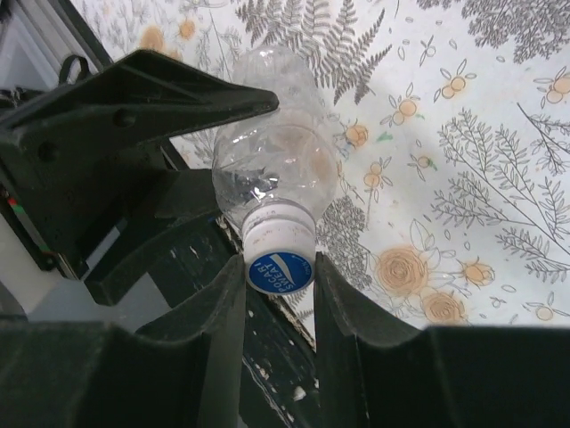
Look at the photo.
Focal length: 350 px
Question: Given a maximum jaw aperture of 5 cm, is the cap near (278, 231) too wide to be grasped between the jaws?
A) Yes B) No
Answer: B

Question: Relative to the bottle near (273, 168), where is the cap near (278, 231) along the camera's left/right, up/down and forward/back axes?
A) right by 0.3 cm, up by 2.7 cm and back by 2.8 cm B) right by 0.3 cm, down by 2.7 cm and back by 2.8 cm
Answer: B

